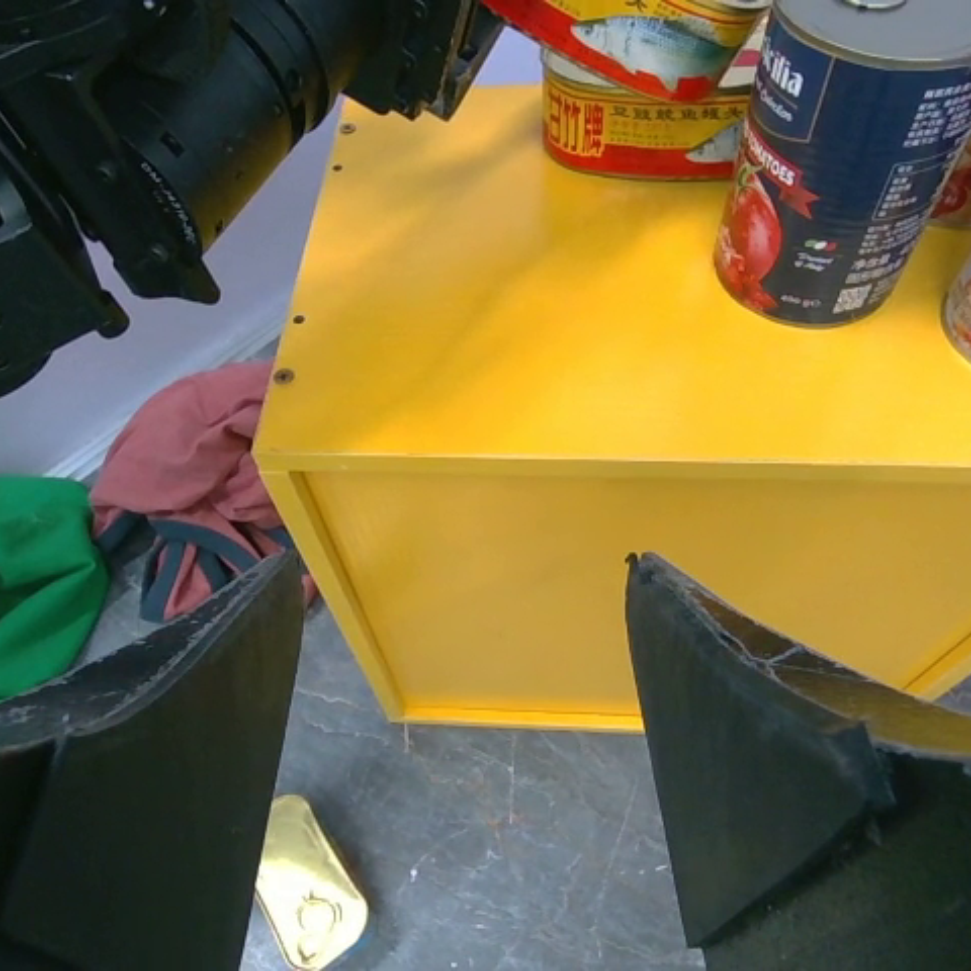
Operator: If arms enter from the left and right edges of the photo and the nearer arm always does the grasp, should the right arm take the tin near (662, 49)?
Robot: yes
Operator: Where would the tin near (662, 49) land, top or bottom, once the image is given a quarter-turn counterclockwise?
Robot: top
